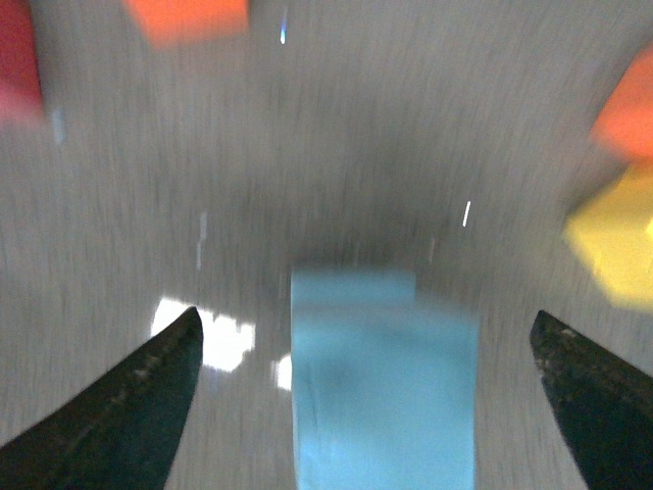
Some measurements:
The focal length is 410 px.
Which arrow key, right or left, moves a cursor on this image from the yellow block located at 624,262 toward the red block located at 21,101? Left.
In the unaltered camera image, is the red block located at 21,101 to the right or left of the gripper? Left.
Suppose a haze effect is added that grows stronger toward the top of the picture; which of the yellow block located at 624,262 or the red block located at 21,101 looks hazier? The red block.
